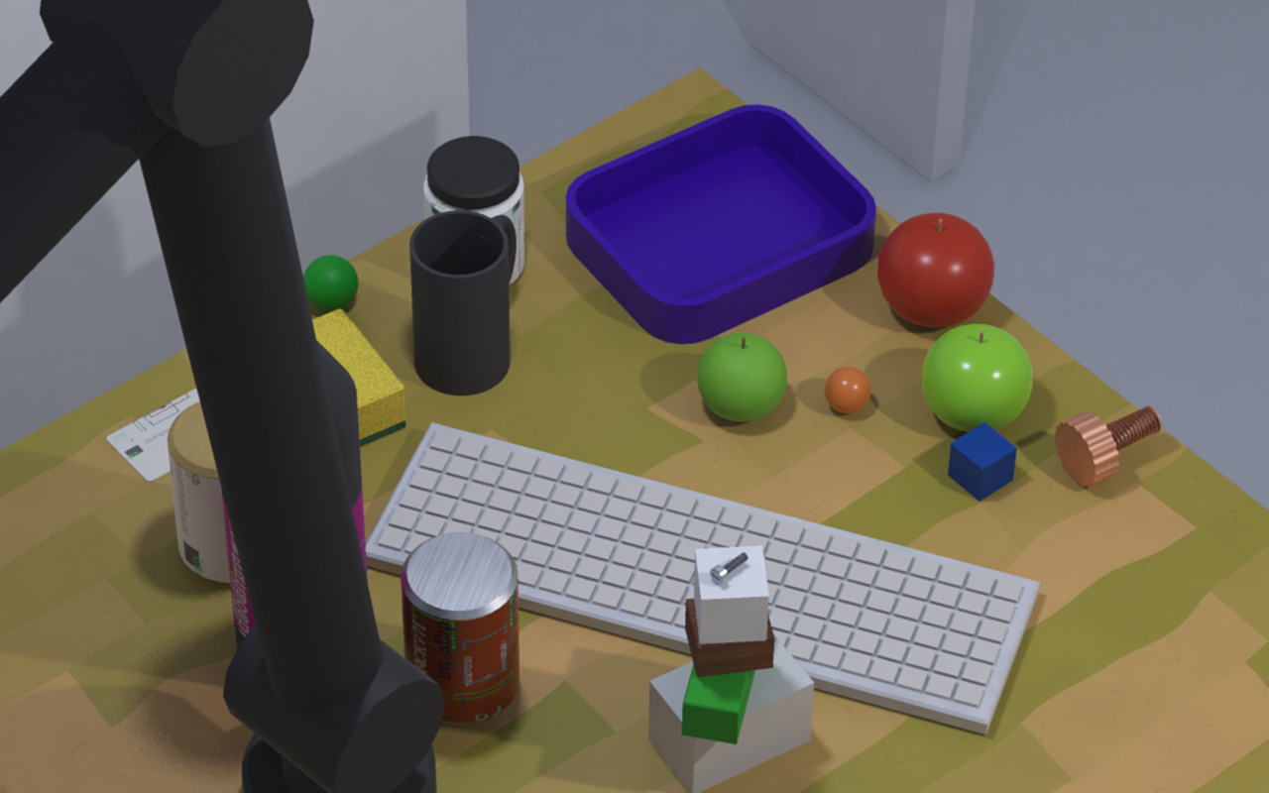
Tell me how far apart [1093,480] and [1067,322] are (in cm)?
142.1

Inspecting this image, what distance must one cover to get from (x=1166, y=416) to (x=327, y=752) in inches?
70.08

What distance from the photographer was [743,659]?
7.930 feet

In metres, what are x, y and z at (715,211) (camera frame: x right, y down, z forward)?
(0.059, -0.135, 2.847)

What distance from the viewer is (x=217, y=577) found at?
8.477 ft

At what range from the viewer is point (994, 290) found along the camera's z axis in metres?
4.081

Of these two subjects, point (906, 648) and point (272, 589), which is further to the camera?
point (906, 648)

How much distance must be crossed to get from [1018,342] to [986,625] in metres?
0.229

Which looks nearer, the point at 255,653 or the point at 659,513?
the point at 255,653

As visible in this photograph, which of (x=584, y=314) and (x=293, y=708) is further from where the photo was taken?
(x=584, y=314)

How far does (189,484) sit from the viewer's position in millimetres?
2527

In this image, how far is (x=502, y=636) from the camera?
2461 mm

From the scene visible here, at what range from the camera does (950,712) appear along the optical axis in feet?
8.216

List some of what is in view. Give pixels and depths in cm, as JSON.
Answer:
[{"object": "tray", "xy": [719, 223], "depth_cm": 283.8}, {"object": "bolt", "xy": [724, 570], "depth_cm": 237.6}]

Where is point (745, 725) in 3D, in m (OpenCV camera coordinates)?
(0.070, 0.207, 2.451)

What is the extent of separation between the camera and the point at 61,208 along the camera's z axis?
1913mm

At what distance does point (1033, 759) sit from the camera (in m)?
2.494

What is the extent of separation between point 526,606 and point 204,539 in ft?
0.711
